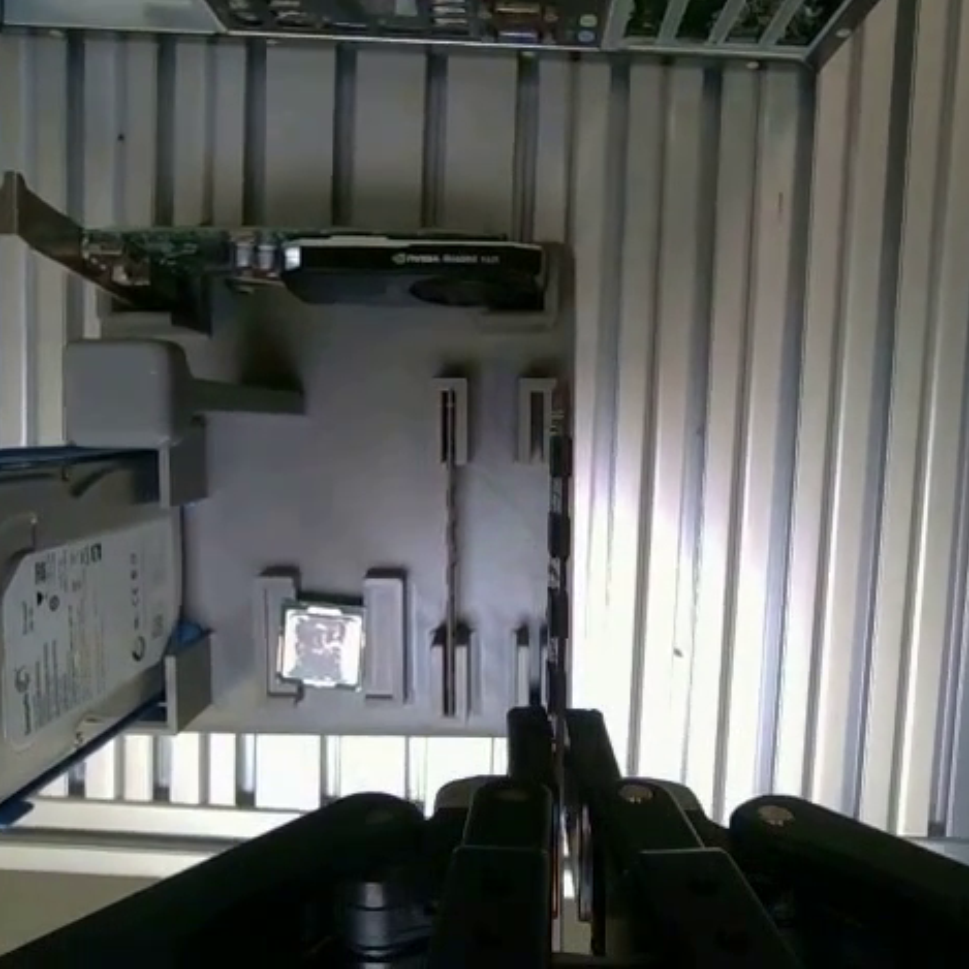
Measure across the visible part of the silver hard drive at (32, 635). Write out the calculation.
True span ≈ 9.9 cm
Edge pixels: (14, 469), (47, 771)
Span in pixels = √((47 - 14)² + (771 - 469)²) = 304 px
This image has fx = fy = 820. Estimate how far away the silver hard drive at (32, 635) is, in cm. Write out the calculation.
Depth = focal length × true span / span in pixels = 820 × 9.9 / 304 = 26.7 cm
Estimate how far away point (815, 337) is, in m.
0.353
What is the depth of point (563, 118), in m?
0.346
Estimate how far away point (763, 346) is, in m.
0.353
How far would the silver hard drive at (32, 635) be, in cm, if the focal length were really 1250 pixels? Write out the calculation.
Depth = focal length × true span / span in pixels = 1250 × 9.9 / 304 = 40.7 cm
